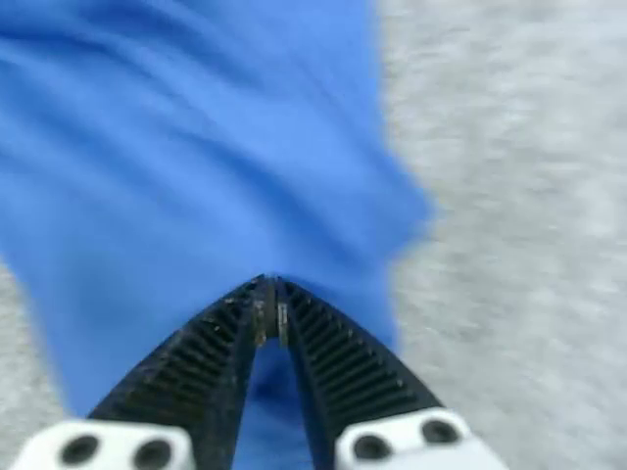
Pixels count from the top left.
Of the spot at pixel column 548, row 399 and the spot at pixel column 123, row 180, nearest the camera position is the spot at pixel column 123, row 180.
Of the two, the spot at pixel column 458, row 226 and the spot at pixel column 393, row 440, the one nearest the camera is the spot at pixel column 393, row 440.
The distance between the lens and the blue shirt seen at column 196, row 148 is 125 mm.
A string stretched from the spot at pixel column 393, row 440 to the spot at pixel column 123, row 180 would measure 96 mm.
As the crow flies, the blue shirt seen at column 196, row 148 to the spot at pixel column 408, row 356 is 104 mm.
